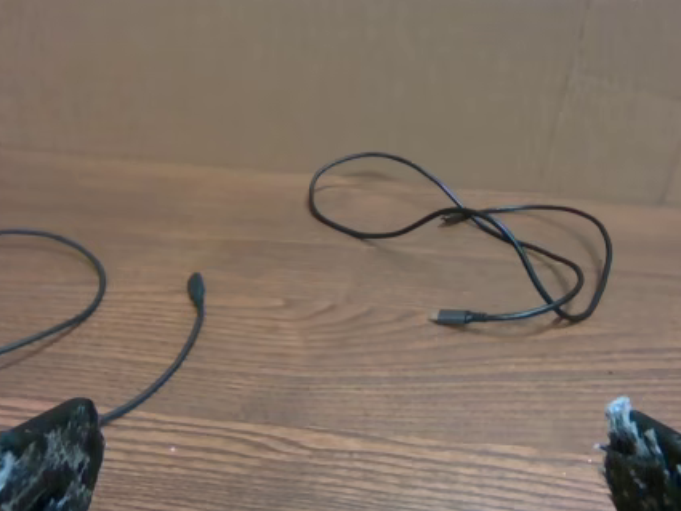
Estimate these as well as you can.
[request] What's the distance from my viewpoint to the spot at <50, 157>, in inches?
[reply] 24.9
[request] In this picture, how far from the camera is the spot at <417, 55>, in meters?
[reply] 0.546
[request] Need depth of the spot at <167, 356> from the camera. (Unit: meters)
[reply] 0.351
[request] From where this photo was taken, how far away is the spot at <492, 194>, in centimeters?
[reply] 59.5
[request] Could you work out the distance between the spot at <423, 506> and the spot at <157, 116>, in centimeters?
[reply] 52.2
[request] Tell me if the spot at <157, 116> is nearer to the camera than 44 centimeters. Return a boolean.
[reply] False
